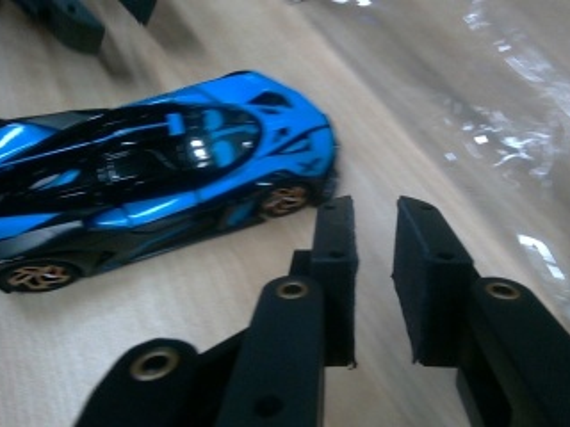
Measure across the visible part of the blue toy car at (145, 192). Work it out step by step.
Real size ≈ 6.0 cm
Edges: (132, 103), (154, 255)
Size in the image = √((154 − 132)² + (255 − 103)²) = 154 px
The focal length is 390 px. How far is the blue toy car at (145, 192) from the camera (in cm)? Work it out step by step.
Distance = focal length × real size ÷ size in the image = 390 × 6.0 ÷ 154 = 15.2 cm
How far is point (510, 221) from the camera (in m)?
0.167
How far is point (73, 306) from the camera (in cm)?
14.0
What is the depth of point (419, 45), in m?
0.230
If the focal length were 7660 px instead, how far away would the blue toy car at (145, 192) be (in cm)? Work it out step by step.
Distance = focal length × real size ÷ size in the image = 7660 × 6.0 ÷ 154 = 298.4 cm
